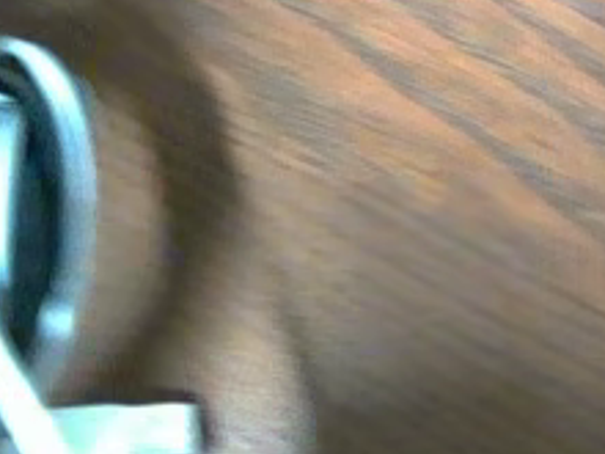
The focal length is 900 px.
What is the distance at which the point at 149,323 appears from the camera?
0.569 feet

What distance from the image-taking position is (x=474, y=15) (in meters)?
0.18

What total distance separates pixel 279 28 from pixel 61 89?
4.6 centimetres

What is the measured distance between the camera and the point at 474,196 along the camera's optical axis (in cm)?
17.4

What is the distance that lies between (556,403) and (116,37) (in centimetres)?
11.6

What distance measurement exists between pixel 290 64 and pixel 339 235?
0.124 feet

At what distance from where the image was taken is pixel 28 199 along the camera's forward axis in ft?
0.53

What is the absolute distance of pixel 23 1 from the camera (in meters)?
0.20

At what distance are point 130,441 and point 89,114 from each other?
68 millimetres

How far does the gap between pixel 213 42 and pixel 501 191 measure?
2.63 inches

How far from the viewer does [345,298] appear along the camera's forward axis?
17.1cm

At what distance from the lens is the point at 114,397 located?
170 millimetres

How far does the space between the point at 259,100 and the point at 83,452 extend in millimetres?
77

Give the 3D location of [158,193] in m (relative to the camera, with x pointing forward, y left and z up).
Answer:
(0.181, 0.028, 0.006)

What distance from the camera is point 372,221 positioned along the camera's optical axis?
6.88 inches

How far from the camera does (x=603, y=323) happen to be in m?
0.16

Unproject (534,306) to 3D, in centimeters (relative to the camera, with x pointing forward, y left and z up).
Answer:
(16.6, -4.4, -1.5)

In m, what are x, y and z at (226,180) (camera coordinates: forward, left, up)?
(0.180, 0.015, 0.009)
